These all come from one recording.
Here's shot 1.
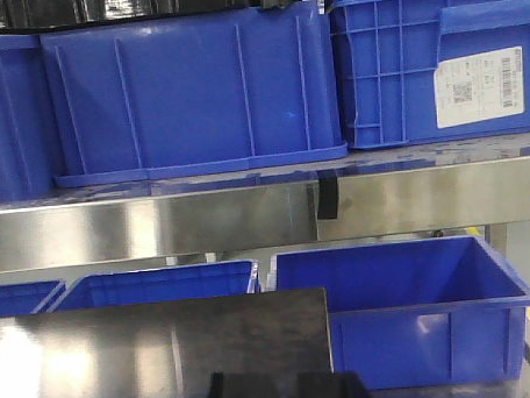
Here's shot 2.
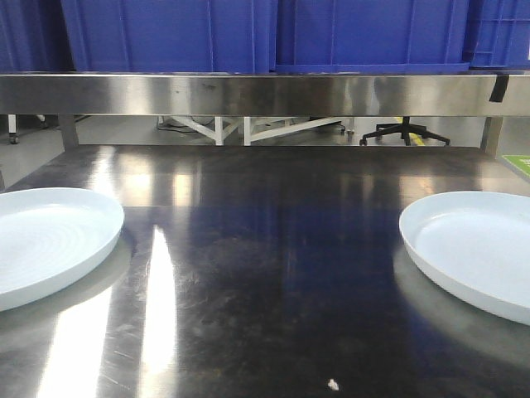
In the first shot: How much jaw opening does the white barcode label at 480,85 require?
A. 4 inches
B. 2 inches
A. 4 inches
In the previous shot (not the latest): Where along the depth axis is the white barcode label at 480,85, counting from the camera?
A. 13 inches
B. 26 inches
B. 26 inches
